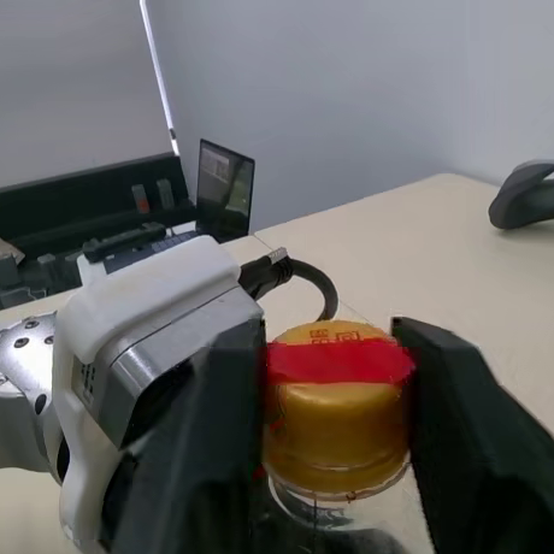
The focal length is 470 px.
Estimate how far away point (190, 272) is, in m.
0.11
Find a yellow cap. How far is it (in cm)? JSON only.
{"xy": [334, 416], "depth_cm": 7.9}
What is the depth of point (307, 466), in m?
0.08
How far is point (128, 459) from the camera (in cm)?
13.2
